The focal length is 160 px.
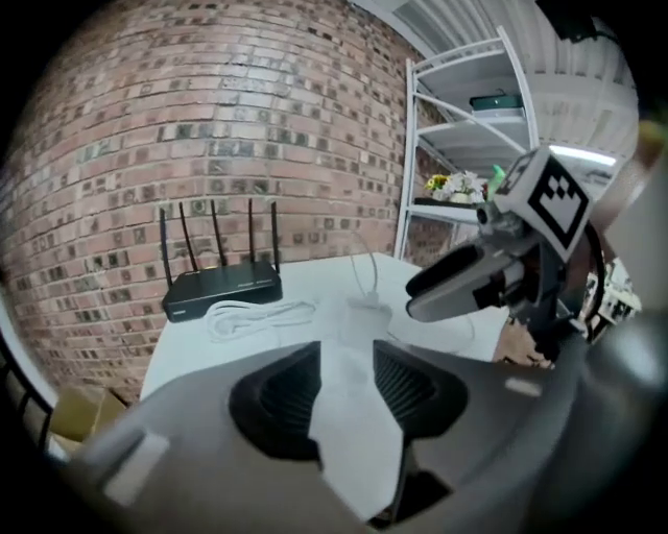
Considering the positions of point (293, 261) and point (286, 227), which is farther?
point (293, 261)

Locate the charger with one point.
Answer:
(366, 312)

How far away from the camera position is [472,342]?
0.718 feet

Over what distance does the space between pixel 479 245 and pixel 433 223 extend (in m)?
1.115

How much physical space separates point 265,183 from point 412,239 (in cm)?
87.5

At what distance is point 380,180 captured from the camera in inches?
26.57

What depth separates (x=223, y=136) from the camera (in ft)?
1.065

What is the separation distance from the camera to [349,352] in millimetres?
193

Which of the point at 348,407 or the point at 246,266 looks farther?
the point at 246,266

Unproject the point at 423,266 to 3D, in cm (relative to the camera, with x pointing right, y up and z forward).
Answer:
(65.0, -0.7, 112.4)

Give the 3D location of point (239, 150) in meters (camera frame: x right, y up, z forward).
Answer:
(-0.300, 0.349, 0.366)

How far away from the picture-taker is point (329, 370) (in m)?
0.168

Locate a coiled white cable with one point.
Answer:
(256, 312)

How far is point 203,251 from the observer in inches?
15.73

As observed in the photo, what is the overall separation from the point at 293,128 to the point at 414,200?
64.9cm

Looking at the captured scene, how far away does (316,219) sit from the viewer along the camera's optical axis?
0.576 metres

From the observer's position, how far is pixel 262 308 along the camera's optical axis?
250 millimetres

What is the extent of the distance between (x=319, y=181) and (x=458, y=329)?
0.601 m

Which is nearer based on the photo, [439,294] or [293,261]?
[439,294]
